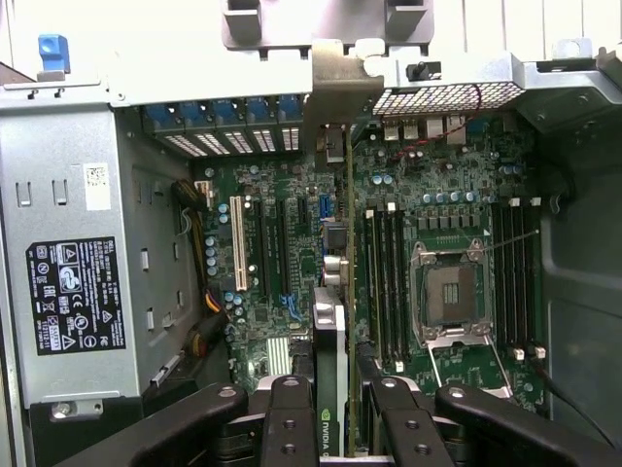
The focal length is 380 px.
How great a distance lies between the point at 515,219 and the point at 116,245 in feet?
1.113

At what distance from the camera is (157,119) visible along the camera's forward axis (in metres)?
0.243

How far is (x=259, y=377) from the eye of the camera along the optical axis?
0.363 metres

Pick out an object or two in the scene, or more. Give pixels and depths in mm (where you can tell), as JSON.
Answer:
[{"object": "motherboard", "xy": [283, 292], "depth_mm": 359}, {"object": "gpu", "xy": [331, 322]}]

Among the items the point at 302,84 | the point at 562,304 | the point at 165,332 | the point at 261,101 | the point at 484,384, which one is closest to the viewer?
the point at 302,84

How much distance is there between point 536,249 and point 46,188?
40.1 cm

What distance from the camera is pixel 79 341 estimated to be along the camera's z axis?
0.704 feet

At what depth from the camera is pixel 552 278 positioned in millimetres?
357

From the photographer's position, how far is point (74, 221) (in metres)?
0.212

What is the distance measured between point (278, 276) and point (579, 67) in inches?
10.71

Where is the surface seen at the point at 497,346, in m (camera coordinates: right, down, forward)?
(0.182, 0.105, 0.369)

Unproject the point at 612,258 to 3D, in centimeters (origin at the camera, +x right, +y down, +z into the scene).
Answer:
(23.1, 1.5, 28.8)

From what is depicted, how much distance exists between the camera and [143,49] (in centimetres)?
36.8

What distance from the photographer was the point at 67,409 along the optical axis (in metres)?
0.218

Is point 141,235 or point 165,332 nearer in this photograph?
point 141,235

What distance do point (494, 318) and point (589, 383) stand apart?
0.288ft

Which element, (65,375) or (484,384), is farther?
(484,384)

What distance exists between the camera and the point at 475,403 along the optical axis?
0.098m
